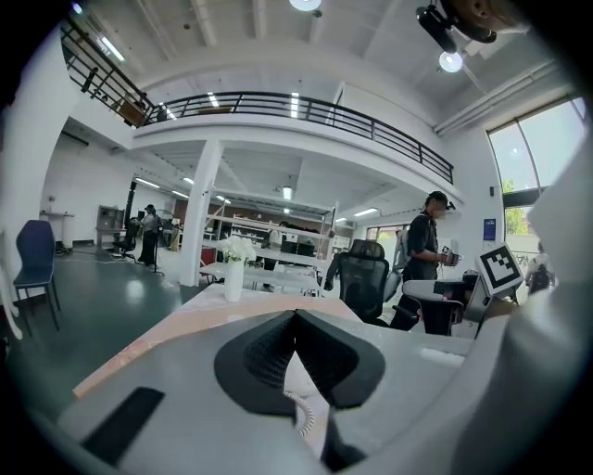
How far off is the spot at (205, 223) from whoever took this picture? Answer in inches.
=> 78.3 in.
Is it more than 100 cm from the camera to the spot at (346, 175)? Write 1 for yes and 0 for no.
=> 1
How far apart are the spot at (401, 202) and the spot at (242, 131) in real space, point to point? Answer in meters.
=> 4.068 m.
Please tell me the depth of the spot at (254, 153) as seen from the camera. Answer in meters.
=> 2.607 m.
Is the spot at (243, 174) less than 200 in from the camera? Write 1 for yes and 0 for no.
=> 1
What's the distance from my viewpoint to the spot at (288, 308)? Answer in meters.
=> 0.562 m.
